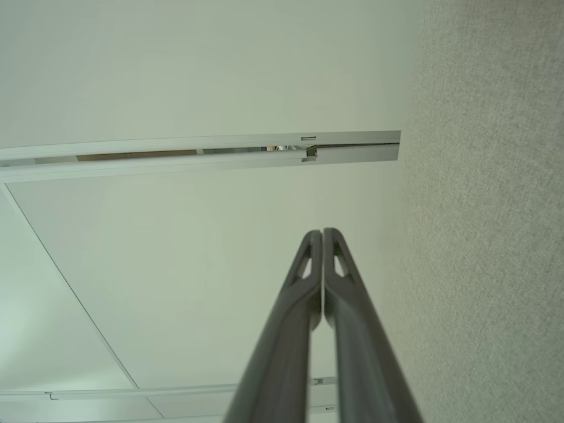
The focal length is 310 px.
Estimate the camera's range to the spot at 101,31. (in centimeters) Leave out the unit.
59

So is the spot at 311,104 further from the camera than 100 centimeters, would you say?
No

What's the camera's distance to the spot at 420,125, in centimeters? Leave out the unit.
31

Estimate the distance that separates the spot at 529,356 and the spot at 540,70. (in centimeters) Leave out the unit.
16

